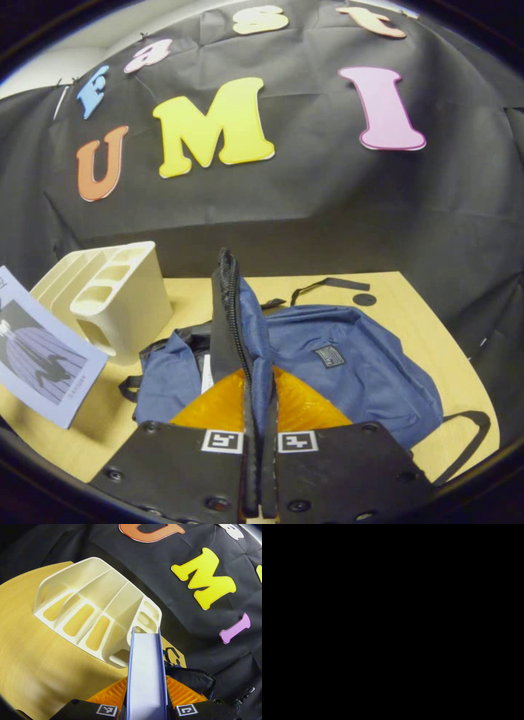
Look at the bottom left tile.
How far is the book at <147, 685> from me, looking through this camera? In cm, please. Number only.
9.2

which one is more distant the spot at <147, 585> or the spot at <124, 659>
spot at <147, 585>

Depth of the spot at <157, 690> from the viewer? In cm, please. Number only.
8.6

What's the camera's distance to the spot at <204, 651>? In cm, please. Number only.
64.6

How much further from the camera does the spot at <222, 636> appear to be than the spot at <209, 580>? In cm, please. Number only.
9.0

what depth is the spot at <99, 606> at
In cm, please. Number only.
44.7

